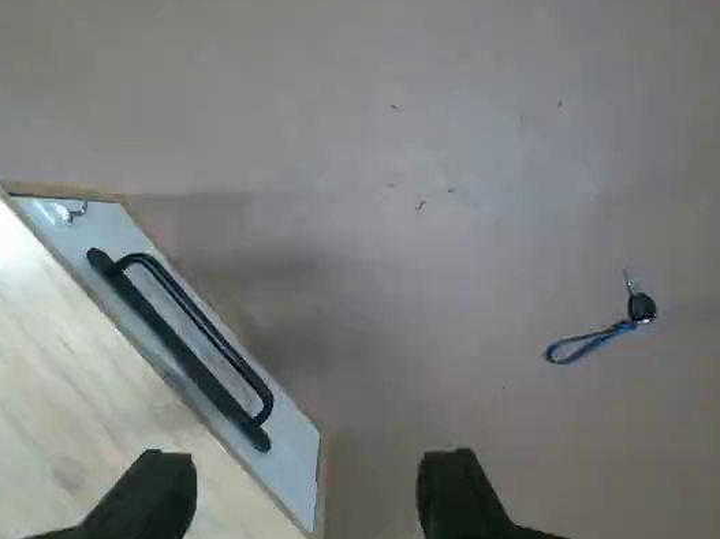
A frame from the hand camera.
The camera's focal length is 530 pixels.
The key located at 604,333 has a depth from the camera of 0.573 metres.
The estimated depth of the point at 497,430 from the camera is 0.579 metres.
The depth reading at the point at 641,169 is 0.558 metres.
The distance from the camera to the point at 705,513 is 0.595 metres.
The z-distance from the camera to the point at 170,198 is 0.548 metres.
